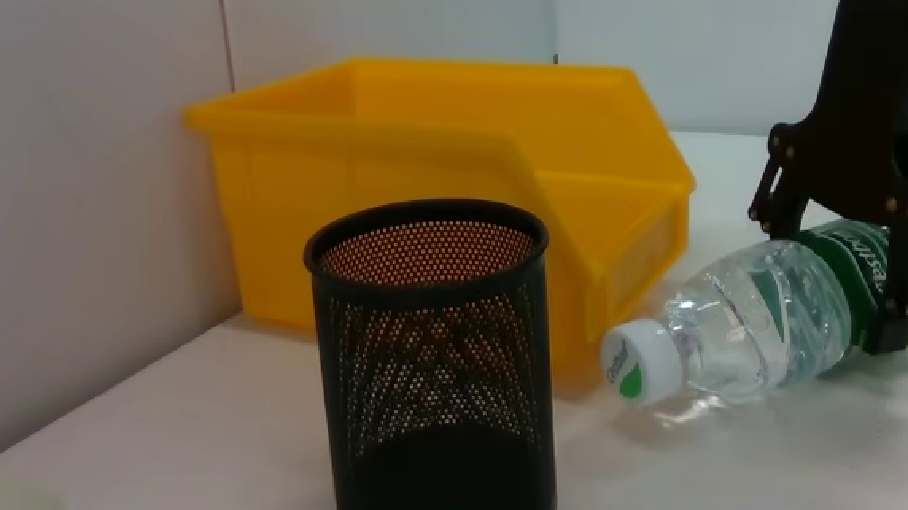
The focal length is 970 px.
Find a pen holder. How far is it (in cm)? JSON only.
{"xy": [433, 388], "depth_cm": 30.7}
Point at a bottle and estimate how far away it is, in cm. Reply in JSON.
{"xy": [748, 326], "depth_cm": 38.0}
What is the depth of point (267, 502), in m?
0.363
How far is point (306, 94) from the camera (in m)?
0.541
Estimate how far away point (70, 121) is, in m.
0.436
